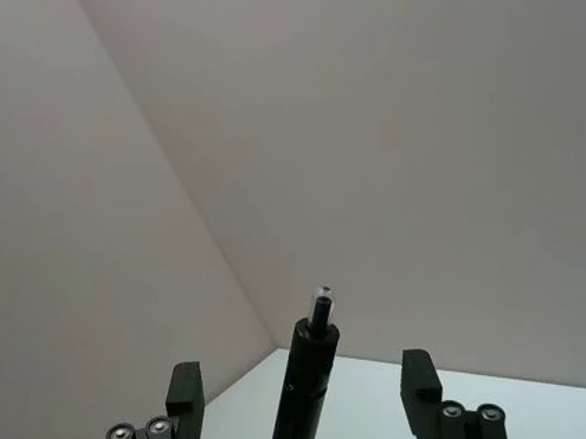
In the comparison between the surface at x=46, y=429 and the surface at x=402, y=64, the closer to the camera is the surface at x=402, y=64.
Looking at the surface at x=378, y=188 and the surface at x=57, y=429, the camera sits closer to the surface at x=378, y=188.
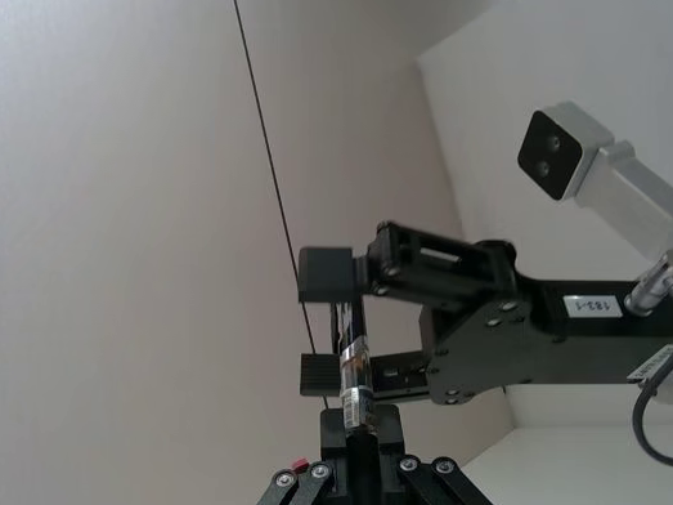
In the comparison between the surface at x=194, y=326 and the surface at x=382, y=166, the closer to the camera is the surface at x=194, y=326.
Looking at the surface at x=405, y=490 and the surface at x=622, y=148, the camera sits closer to the surface at x=405, y=490.
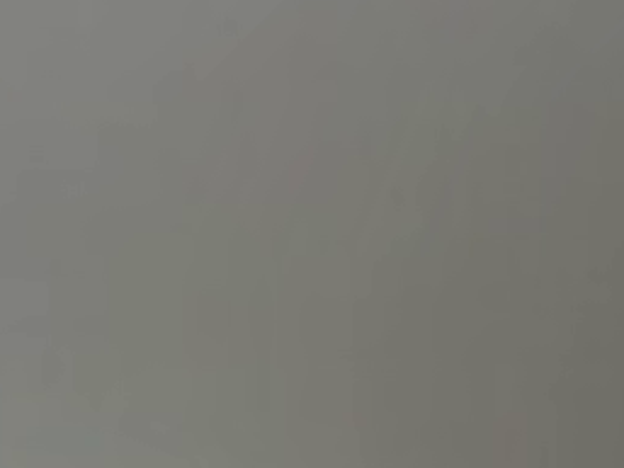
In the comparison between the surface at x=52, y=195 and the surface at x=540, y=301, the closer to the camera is the surface at x=540, y=301.
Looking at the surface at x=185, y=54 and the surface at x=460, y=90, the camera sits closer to the surface at x=460, y=90.
